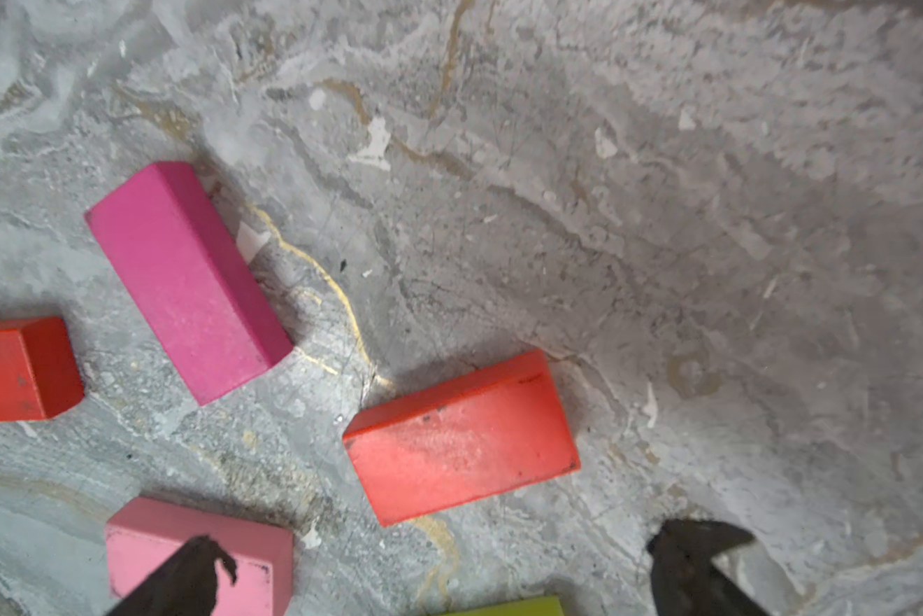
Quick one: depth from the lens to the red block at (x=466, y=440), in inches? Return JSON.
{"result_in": 5.0}
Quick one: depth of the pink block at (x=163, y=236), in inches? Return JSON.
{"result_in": 4.9}
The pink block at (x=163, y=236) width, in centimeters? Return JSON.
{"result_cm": 3.0}
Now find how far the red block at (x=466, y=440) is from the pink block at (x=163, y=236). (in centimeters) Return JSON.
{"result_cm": 9.5}
